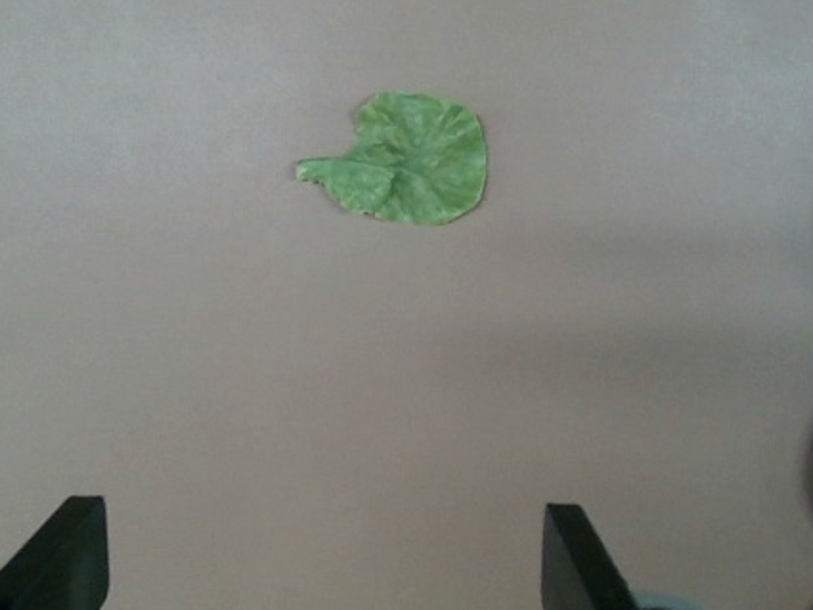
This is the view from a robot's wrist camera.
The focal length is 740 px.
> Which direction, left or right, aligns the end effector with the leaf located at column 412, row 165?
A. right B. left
A
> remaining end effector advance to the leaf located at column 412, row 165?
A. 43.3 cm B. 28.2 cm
A
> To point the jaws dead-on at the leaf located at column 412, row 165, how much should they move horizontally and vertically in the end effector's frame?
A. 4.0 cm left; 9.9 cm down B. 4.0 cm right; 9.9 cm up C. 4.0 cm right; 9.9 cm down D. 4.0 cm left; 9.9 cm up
B
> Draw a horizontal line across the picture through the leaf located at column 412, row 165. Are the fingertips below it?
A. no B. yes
B
